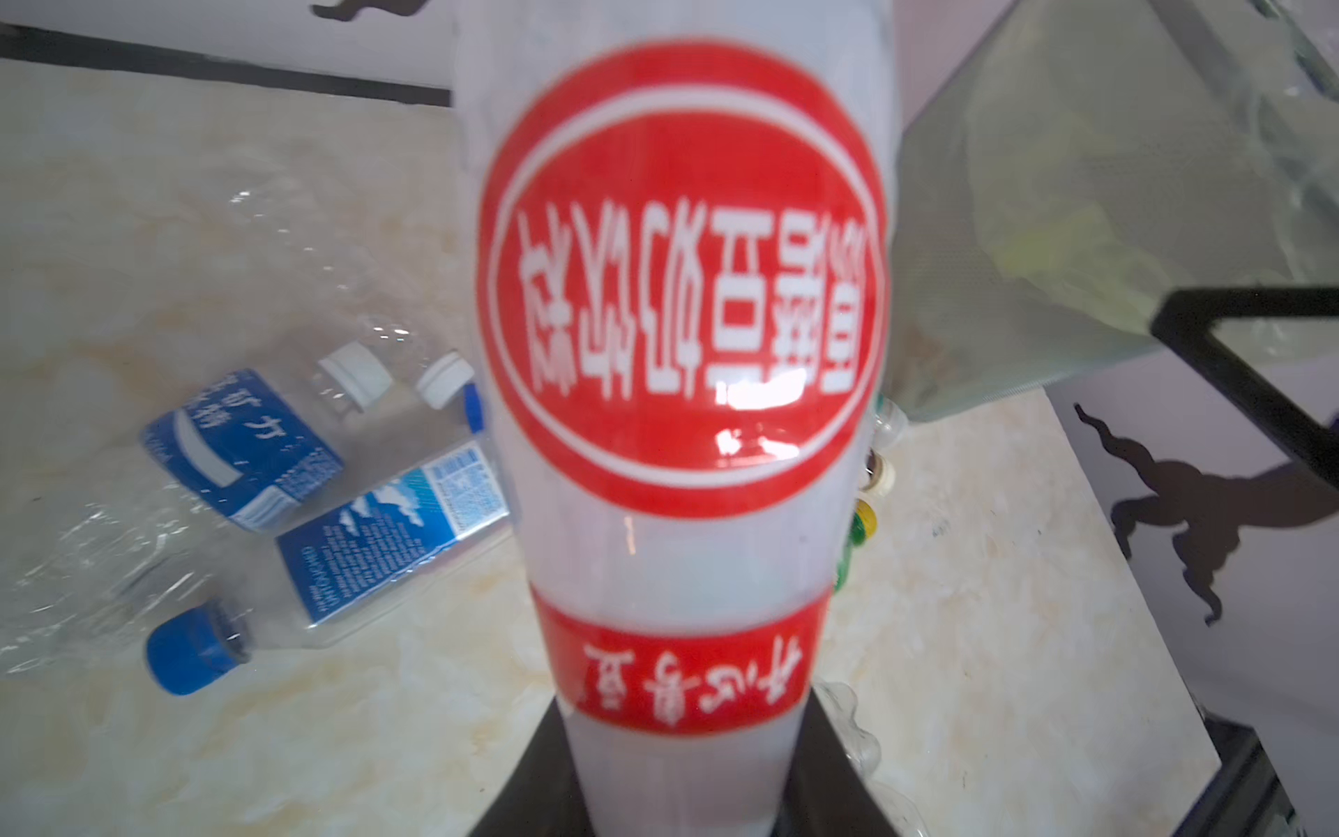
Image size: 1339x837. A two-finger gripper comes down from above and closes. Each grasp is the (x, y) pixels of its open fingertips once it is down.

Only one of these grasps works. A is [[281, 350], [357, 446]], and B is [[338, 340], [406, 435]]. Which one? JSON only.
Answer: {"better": "B", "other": "blocked"}

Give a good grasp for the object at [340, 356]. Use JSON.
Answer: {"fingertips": [[315, 348], [411, 435]]}

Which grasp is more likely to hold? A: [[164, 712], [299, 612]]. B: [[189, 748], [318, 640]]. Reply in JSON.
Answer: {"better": "A", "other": "slips"}

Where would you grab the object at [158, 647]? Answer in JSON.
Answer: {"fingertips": [[199, 573], [250, 711]]}

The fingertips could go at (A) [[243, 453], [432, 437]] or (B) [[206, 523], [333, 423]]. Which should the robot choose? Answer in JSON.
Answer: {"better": "B", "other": "finger_hits_object"}

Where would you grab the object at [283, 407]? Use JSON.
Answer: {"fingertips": [[182, 514], [327, 407]]}

